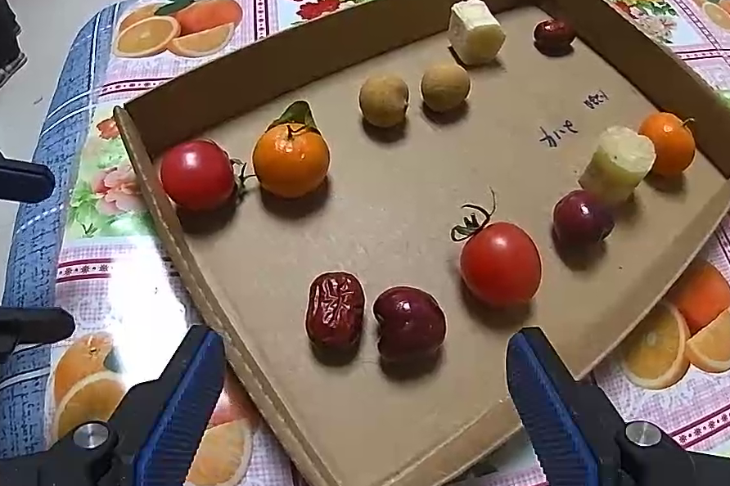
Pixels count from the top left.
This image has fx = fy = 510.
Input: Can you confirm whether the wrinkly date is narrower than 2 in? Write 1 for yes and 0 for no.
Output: 1
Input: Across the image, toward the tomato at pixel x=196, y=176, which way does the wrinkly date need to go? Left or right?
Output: left
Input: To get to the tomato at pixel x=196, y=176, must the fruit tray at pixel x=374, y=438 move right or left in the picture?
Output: left
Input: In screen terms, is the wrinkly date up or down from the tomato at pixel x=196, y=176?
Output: down
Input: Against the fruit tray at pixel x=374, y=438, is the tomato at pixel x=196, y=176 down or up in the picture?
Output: up
